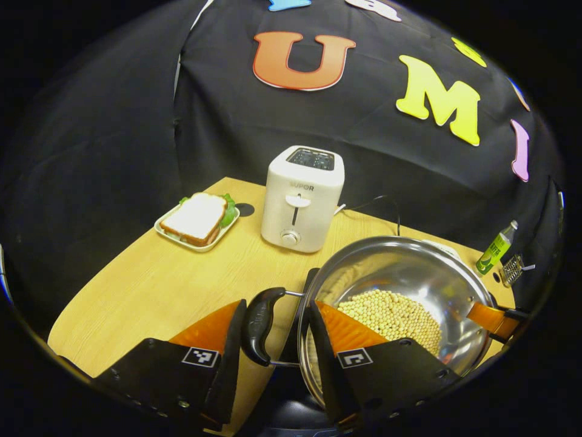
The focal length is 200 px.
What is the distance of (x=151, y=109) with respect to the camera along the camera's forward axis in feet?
1.317

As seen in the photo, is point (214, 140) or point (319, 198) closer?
point (319, 198)

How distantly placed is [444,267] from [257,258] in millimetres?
301

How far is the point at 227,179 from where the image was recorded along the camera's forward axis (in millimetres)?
575

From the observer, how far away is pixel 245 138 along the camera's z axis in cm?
55.4

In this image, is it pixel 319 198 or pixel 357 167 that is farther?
pixel 357 167

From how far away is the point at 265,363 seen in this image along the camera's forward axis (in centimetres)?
9.3

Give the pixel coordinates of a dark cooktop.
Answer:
(292, 418)

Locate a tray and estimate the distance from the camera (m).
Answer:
(177, 241), 0.292 m

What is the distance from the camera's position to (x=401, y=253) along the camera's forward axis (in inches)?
8.81

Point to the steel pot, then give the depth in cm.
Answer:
(413,274), 22.6 cm

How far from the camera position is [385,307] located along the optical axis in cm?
20.3

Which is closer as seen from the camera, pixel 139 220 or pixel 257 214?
pixel 257 214

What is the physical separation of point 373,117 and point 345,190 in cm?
28.3

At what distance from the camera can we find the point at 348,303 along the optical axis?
0.206 m

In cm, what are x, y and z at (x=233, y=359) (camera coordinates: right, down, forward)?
(-2.8, 8.1, 7.0)

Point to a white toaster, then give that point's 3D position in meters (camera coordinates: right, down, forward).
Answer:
[301, 197], at (0.015, -0.034, 0.277)

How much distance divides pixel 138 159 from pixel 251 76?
463 millimetres

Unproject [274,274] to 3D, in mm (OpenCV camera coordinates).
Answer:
(-25, 100, 296)

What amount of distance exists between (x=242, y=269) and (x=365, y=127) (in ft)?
1.755

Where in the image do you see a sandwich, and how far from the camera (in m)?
(196, 217), 0.320 m

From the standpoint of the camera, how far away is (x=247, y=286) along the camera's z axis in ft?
0.873
